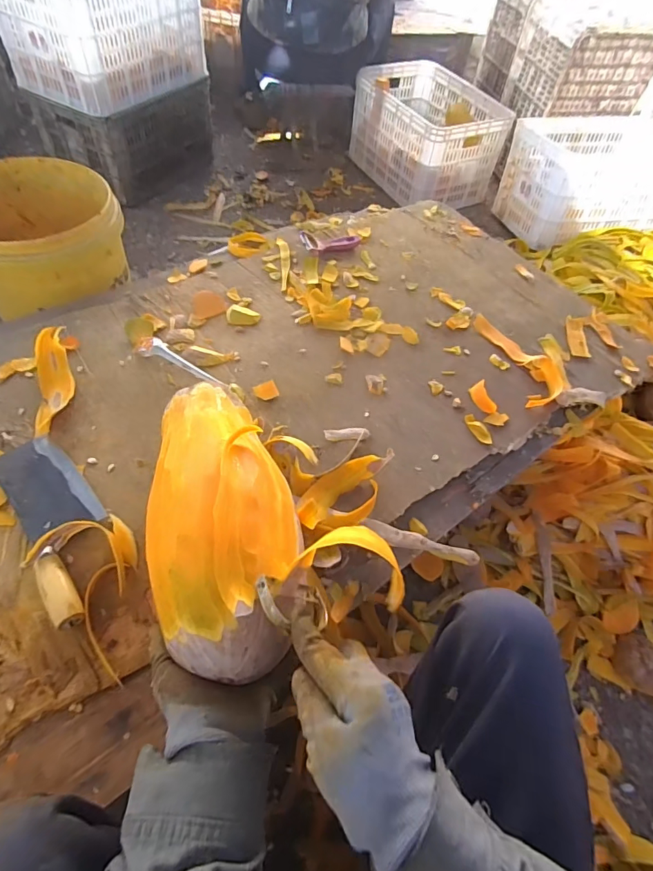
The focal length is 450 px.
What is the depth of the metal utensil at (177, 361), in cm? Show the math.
Edges: (138, 348), (228, 386)
True size ≈ 15.5 cm
Apparent size = √((228 − 138)² + (386 − 348)²) = 98 px
Distance = focal length × true size / apparent size = 450 × 15.5 / 98 = 71.2 cm
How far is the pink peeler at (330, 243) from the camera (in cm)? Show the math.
Edges: (299, 237), (361, 242)
True size ≈ 12.6 cm
Apparent size = √((361 − 299)² + (242 − 237)²) = 62 px
Distance = focal length × true size / apparent size = 450 × 12.6 / 62 = 91.5 cm
